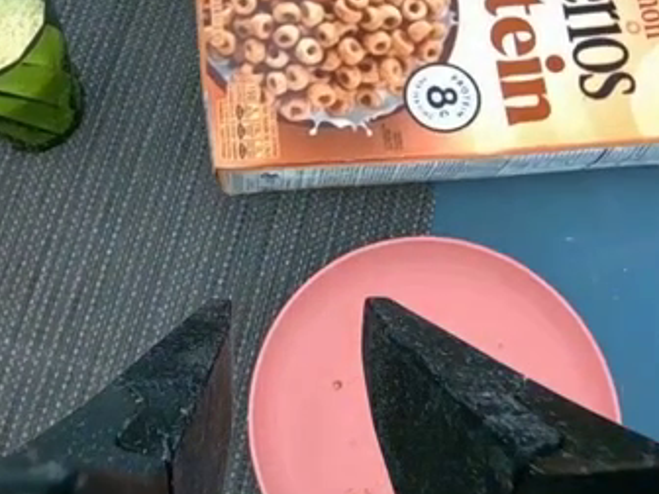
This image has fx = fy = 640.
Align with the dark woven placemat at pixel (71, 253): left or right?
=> left
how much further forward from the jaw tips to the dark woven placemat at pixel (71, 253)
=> 10.3 in or so.
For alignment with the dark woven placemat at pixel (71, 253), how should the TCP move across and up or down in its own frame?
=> The gripper should go 4.8 in left and 3.8 in down.
